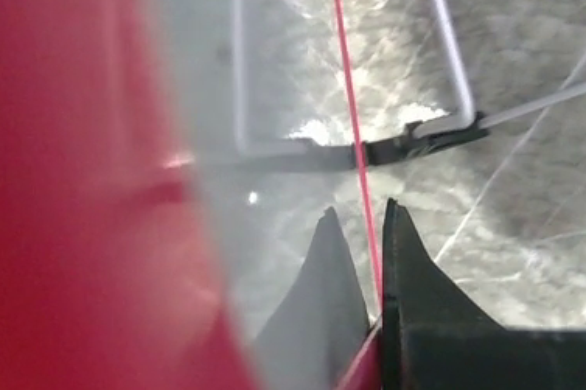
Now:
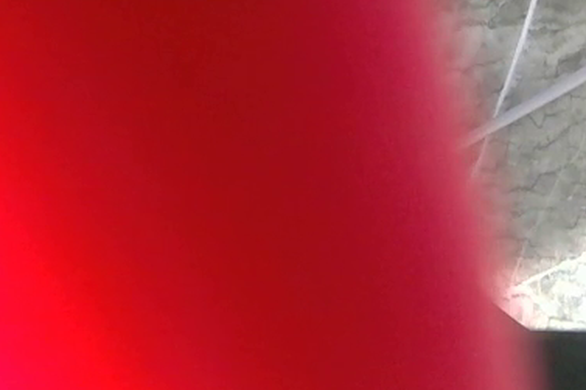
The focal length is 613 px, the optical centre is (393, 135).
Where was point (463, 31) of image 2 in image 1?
[539, 19]
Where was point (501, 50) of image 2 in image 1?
[573, 45]
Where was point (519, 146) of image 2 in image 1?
[572, 129]
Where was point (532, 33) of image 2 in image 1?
out of view
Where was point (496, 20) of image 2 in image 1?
[575, 18]
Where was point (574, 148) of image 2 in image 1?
out of view
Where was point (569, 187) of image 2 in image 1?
out of view
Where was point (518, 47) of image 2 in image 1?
out of view
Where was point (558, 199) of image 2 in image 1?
out of view
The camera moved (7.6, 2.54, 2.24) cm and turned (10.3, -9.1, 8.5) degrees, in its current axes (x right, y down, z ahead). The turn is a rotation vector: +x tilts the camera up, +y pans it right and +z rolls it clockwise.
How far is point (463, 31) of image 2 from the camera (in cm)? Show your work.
Match in image 1: (539, 19)
Lens distortion: small
Without the rotation = (539, 19) rotated by (-10.3, 9.1, -8.5) degrees = (631, 99)
Parallax in x = 631 − 463 = 168 px
Pixels from centre = 631 − 393 = 238 px
Depth = (focal length × move right − pixels from centre × move ahead) / parallax = (613 × 7.6 − 238 × 2.24) / 168 = (4658.8 − 533.12) / 168 = 4125.68 / 168 = 24.6 cm
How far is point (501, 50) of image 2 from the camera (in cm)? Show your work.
Match in image 1: (573, 45)
Lens distortion: small
Without the rotation = (573, 45) rotated by (-10.3, 9.1, -8.5) degrees = (673, 119)
Parallax in x = 673 − 501 = 172 px
Pixels from centre = 673 − 393 = 280 px
Depth = (focal length × move right − pixels from centre × move ahead) / parallax = (613 × 7.6 − 280 × 2.24) / 172 = (4658.8 − 627.2) / 172 = 4031.6 / 172 = 23.4 cm
